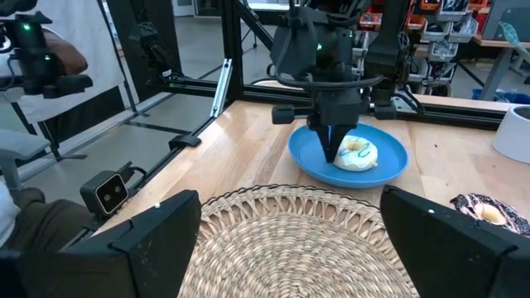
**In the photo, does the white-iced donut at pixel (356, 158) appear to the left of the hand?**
No.

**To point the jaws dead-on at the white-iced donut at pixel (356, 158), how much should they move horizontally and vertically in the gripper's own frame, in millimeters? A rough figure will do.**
Right by 128 millimeters, then down by 101 millimeters.

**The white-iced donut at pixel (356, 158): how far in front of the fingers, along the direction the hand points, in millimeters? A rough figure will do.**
~287 millimeters.

